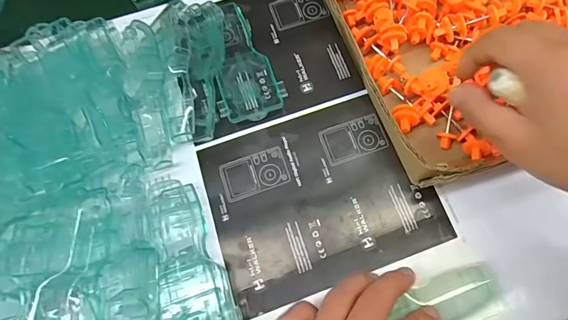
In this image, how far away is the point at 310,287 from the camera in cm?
29.3

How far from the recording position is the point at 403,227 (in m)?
0.298

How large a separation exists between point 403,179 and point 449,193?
4.0 centimetres

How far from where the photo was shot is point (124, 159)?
0.344 metres

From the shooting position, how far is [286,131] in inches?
13.22

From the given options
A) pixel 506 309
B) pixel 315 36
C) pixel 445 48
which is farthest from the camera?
pixel 315 36

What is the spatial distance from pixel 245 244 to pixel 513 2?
0.316m

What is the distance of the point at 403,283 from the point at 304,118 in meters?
0.162

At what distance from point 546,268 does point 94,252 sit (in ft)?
1.108

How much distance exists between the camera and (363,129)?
32.8 cm

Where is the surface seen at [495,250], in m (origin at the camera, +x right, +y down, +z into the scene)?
(0.169, 0.072, 0.285)

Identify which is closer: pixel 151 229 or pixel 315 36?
pixel 151 229

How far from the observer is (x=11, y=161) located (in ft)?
0.984

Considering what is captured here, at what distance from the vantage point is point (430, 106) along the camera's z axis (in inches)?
12.03

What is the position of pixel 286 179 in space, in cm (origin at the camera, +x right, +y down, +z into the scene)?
(0.4, 1.6, 32.3)

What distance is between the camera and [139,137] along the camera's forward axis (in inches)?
13.17

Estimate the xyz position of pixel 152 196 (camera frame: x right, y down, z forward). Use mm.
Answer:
(-100, 28, 307)

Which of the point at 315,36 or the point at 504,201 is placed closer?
the point at 504,201

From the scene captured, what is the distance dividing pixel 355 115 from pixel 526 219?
166 mm

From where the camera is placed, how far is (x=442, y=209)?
11.77 inches

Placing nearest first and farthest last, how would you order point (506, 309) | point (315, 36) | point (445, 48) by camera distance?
point (506, 309), point (445, 48), point (315, 36)

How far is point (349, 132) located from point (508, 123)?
0.471ft

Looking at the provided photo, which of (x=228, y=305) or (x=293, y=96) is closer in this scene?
(x=228, y=305)
